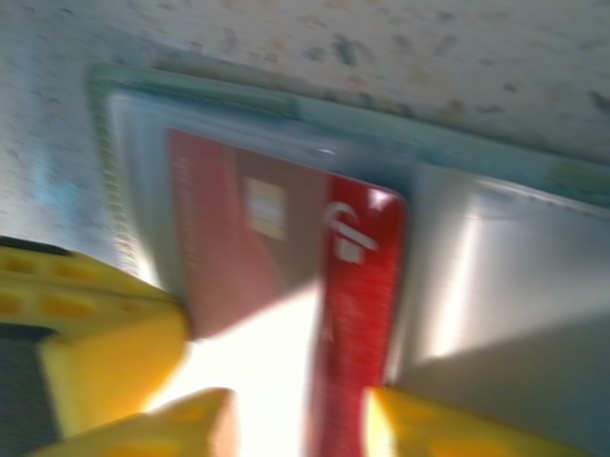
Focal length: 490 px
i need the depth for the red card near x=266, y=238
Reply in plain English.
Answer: Close to 3.9 inches.
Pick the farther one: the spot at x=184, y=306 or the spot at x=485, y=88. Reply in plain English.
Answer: The spot at x=184, y=306 is farther.
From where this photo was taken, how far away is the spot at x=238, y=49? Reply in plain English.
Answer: Depth: 3.7 inches.
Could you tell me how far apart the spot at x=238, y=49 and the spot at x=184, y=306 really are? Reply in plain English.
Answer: About 2.6 inches.
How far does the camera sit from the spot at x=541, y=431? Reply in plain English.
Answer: Roughly 3.0 inches from the viewpoint.
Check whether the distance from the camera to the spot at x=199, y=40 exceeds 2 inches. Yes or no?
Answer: yes
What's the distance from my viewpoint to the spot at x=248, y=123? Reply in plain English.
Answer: About 3.7 inches.
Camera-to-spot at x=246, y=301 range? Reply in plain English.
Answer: About 4.4 inches.
